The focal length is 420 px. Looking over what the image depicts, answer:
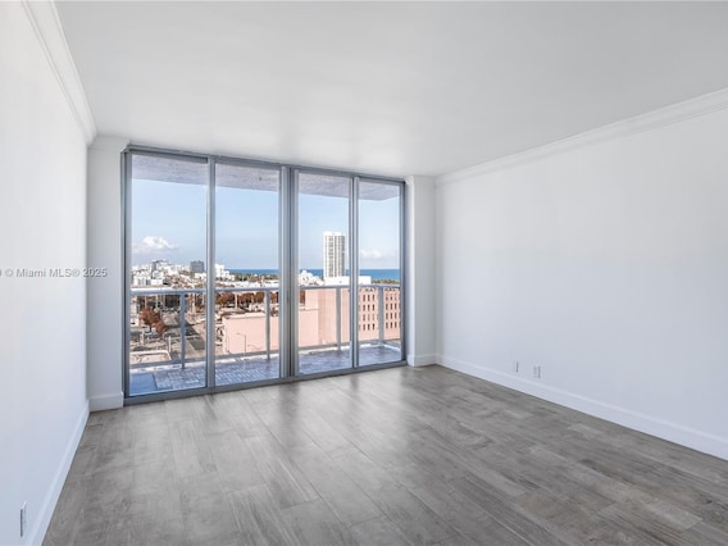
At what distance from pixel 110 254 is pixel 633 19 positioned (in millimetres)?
4291

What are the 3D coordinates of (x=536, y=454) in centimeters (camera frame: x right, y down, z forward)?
(125, 132, 306)

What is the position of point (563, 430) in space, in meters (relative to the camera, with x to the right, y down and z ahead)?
(1.66, 1.31, 3.53)

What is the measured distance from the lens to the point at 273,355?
507cm

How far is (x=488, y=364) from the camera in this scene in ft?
16.5

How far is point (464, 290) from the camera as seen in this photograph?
541cm

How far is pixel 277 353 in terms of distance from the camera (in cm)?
504

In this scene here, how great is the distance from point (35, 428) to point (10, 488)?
420 millimetres

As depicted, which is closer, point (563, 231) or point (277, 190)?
point (563, 231)

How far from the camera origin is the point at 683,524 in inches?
88.8

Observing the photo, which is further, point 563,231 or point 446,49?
point 563,231

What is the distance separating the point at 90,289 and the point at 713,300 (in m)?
5.14

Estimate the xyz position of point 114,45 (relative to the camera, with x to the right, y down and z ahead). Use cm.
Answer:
(-139, -127, 229)

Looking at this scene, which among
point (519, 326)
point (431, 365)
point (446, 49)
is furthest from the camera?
point (431, 365)

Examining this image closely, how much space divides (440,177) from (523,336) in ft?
7.89

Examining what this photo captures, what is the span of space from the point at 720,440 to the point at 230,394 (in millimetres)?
4229

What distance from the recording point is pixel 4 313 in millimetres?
1593

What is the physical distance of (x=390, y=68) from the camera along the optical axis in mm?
2603

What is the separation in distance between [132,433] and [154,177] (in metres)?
2.54

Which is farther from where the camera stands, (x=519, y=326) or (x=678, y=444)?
(x=519, y=326)

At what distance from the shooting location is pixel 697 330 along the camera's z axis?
320 centimetres

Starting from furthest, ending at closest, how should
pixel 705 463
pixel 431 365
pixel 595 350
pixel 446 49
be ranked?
pixel 431 365, pixel 595 350, pixel 705 463, pixel 446 49

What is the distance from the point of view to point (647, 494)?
2.55 m
